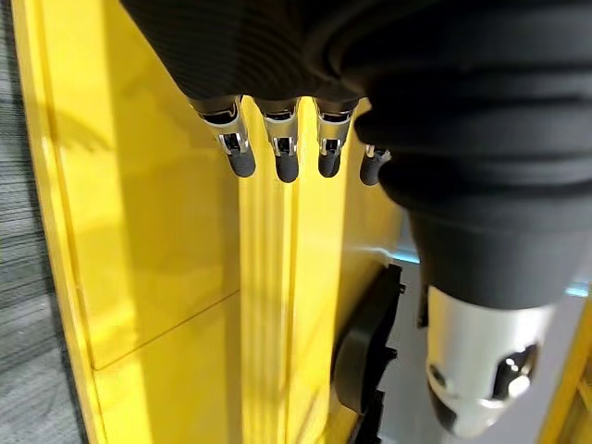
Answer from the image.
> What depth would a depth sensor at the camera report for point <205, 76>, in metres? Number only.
0.080
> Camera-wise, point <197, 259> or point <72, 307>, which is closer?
point <72, 307>
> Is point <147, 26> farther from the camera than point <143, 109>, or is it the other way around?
point <143, 109>
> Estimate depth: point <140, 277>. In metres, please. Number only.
0.505
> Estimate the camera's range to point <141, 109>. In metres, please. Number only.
0.470
